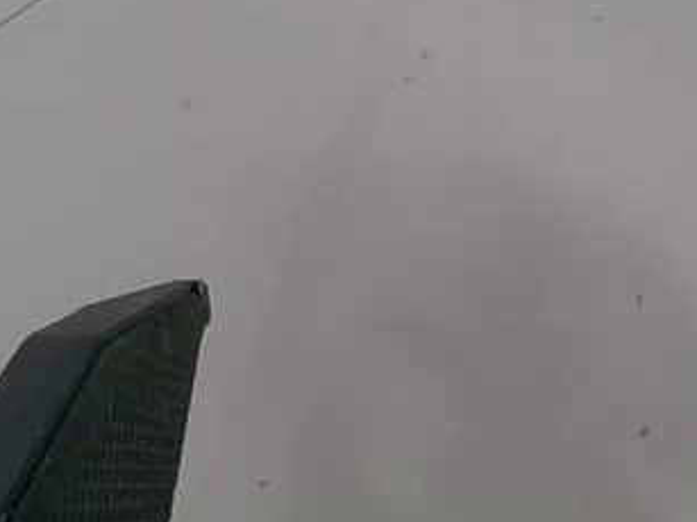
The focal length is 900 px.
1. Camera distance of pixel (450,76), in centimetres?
It's about 23.4cm away.
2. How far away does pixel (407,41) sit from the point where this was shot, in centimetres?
Depth: 24.4cm.
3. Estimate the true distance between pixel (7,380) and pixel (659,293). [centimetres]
Roughly 14.3cm.
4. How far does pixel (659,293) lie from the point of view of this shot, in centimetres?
It's 18.3cm away.
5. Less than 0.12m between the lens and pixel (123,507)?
yep
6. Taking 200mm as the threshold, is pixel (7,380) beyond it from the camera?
nope
